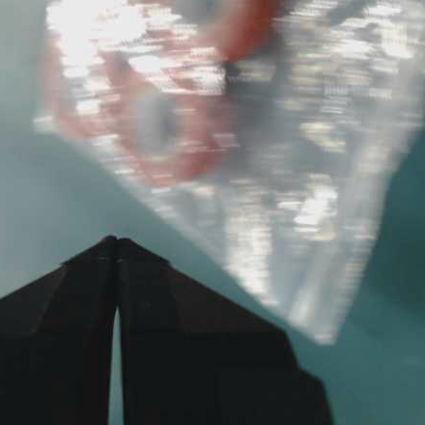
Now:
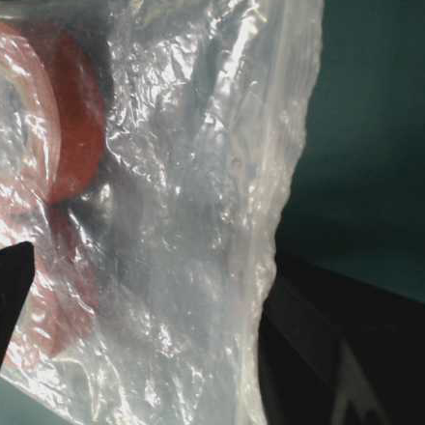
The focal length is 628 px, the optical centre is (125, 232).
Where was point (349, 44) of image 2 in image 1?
out of view
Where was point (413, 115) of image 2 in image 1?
out of view
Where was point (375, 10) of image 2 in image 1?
out of view
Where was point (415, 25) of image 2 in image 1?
out of view
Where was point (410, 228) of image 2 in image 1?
out of view
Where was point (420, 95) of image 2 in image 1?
out of view
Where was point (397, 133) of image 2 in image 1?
out of view
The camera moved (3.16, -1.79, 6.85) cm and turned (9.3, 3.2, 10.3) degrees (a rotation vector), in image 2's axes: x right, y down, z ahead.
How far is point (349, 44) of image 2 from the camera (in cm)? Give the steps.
Match in image 1: out of view, so can't triangulate
Depth by eye ≈ 13.0 cm
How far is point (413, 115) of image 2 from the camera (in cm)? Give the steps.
Match in image 1: out of view, so can't triangulate
Depth by eye ≈ 12.5 cm
